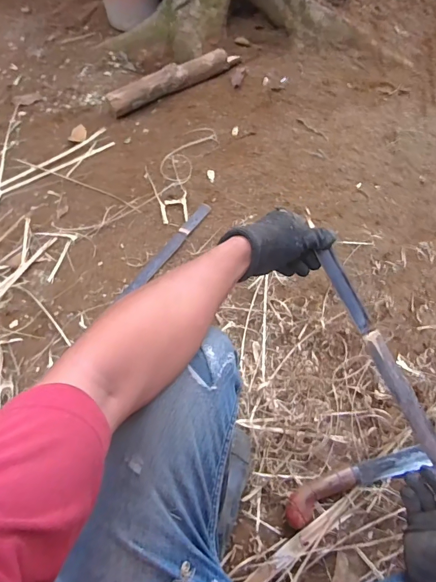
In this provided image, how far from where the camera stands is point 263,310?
2.877 feet

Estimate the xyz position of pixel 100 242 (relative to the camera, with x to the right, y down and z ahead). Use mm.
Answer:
(-295, -121, 1030)

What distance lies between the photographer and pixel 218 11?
1.413 metres

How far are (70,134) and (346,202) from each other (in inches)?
34.52

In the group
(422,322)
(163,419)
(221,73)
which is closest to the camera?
(163,419)

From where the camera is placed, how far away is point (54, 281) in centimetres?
97.7

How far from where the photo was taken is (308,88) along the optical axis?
4.172 feet

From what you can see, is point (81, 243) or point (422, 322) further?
point (81, 243)

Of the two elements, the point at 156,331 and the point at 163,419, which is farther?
the point at 163,419

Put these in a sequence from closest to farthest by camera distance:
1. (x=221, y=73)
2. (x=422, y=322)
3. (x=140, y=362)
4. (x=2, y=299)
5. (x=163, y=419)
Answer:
(x=140, y=362) < (x=163, y=419) < (x=422, y=322) < (x=2, y=299) < (x=221, y=73)

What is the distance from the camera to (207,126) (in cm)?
124.7

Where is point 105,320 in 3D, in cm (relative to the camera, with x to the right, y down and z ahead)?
(-9.3, 2.5, 33.9)

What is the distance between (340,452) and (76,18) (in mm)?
1870

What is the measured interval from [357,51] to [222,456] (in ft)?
4.767

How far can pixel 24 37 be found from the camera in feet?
5.155

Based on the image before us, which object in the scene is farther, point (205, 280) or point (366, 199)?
point (366, 199)

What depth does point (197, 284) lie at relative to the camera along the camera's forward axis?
0.390 m

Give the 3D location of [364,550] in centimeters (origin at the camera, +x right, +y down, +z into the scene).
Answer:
(23.1, 41.0, 63.1)

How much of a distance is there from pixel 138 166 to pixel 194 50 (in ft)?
1.779

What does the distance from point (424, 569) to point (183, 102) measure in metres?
1.307

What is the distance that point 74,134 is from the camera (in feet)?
4.196

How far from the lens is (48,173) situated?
1.192m

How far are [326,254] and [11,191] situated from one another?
3.206ft
